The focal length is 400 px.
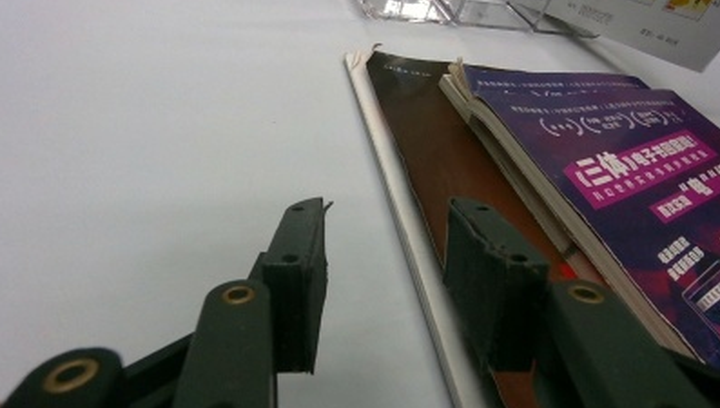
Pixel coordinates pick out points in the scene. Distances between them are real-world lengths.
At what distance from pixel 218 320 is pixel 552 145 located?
18.7 cm

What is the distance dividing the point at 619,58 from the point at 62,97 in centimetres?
42.2

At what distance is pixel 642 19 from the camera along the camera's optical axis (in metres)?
0.305

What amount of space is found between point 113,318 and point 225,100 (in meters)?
0.118

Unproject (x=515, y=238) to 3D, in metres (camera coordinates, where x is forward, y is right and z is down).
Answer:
(0.082, 0.033, 0.007)

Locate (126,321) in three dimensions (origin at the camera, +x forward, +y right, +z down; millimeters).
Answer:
(122, -73, 37)

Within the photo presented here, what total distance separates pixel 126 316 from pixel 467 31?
12.26 inches

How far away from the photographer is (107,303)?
124 mm

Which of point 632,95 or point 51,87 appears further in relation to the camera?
point 632,95

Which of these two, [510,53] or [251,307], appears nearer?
[251,307]

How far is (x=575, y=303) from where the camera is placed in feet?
0.218

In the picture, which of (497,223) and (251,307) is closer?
(251,307)

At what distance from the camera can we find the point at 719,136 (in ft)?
0.837

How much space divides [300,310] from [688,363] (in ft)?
0.210

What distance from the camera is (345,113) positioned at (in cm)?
21.4

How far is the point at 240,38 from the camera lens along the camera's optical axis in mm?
240

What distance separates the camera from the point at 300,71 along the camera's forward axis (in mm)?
231

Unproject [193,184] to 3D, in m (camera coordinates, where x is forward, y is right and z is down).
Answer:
(0.161, -0.069, -0.008)

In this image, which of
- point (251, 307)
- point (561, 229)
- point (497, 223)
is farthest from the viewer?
point (561, 229)

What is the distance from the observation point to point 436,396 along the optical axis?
0.422 feet

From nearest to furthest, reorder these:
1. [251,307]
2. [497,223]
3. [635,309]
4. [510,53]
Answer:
[251,307] → [497,223] → [635,309] → [510,53]

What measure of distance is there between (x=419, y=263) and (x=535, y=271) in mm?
84

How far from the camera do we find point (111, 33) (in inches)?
8.46
